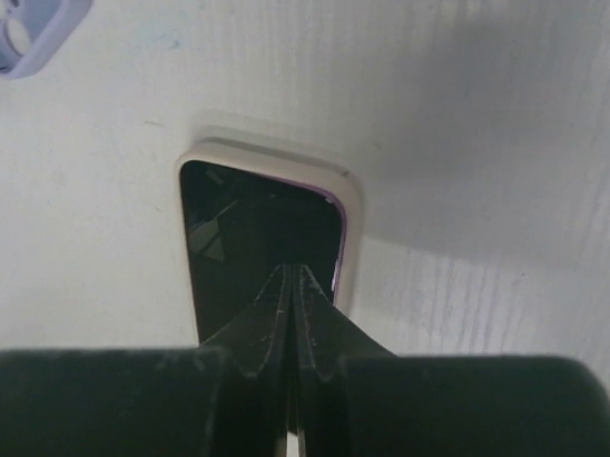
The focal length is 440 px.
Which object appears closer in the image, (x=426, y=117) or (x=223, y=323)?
(x=426, y=117)

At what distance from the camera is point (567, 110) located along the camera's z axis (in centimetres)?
11.3

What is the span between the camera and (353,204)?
0.150 metres

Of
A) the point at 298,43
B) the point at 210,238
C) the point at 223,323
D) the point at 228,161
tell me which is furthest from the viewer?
the point at 223,323

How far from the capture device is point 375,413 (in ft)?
0.103

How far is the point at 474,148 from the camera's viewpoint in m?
0.127

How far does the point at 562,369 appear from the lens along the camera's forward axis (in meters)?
0.034

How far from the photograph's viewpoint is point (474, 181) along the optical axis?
13.2 cm

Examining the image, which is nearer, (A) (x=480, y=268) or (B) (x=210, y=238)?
(A) (x=480, y=268)

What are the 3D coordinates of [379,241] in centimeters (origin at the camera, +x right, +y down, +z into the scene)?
(2.7, 0.5, 15.7)

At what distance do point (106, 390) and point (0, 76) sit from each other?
218 mm

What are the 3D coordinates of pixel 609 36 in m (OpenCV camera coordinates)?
(0.071, -0.045, 0.102)

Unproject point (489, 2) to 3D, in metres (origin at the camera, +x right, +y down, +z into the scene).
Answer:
(0.046, -0.057, 0.109)

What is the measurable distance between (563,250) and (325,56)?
0.093 meters

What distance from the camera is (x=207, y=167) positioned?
0.524 feet

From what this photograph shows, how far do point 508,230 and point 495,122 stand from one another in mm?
34

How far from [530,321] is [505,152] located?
0.197ft

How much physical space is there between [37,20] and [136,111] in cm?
5.6

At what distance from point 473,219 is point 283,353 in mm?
86

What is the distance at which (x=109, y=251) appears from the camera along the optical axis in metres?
0.237

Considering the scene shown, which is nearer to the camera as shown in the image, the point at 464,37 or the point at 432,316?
the point at 464,37

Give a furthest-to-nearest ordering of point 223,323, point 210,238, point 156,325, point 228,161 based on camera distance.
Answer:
point 156,325 > point 223,323 > point 210,238 > point 228,161

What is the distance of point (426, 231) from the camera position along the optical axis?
5.80 inches
